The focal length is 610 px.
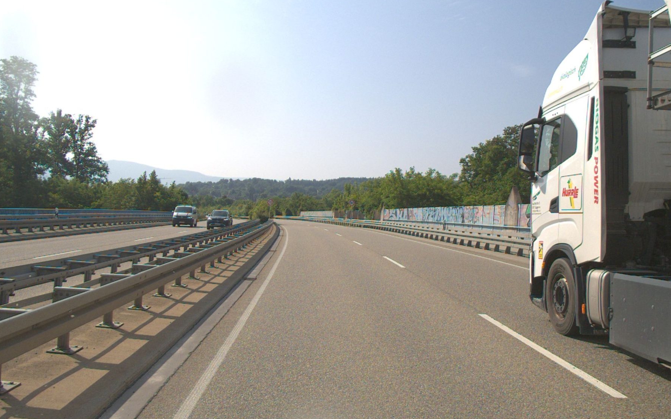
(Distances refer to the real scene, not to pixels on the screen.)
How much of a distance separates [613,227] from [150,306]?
20.6ft

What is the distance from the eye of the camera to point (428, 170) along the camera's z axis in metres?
70.1

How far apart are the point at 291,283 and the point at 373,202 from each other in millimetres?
64665

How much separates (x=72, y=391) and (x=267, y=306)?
518 cm

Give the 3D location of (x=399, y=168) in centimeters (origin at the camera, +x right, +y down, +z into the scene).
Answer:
(720, -436, 6791)

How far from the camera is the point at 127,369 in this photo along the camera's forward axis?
5.65 meters

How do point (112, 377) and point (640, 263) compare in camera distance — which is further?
point (640, 263)

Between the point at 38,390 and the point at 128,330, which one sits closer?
the point at 38,390

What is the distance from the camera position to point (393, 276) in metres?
14.9

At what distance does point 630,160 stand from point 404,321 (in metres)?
3.68

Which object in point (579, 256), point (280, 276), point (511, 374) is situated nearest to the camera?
point (511, 374)

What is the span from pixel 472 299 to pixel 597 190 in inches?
172

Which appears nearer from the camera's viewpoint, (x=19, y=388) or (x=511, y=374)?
(x=19, y=388)

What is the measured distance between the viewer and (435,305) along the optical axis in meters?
10.3

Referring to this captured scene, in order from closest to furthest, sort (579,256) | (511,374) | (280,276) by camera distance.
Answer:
(511,374)
(579,256)
(280,276)

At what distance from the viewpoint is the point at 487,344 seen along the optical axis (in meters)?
7.26

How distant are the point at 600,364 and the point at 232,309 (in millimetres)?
5414

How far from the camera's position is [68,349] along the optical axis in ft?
19.7

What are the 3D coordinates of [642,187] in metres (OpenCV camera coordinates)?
(3.12, -0.21, 6.18)

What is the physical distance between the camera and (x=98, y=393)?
490 centimetres

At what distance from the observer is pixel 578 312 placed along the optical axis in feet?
25.3

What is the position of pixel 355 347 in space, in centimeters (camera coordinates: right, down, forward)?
(22, 152, 700)

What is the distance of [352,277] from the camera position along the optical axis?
14.6 m
